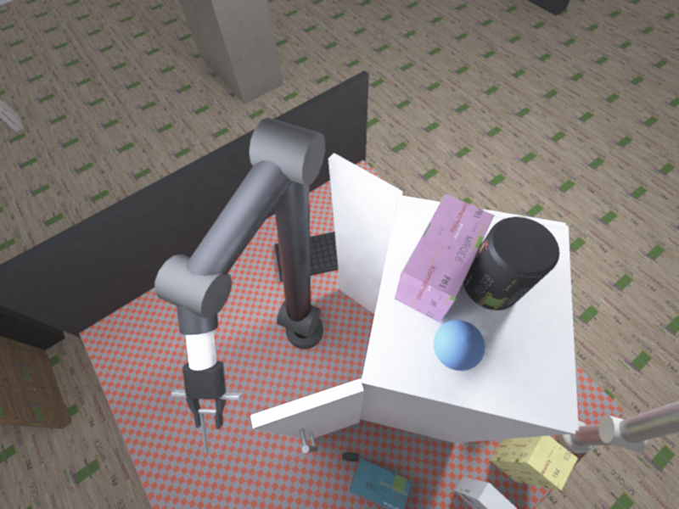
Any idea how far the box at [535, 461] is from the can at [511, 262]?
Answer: 52.4 centimeters.
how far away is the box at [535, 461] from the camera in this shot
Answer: 69.4 centimeters.
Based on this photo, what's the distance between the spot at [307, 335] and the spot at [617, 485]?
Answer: 145.1 centimeters.
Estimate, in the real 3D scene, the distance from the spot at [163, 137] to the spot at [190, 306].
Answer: 221.3 centimeters.
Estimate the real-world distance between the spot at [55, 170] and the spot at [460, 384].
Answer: 274.0 centimeters.
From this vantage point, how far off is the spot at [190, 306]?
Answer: 55.3 centimeters.
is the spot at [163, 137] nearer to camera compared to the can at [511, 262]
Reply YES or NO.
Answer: NO.
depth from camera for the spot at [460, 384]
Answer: 43.3 centimeters.
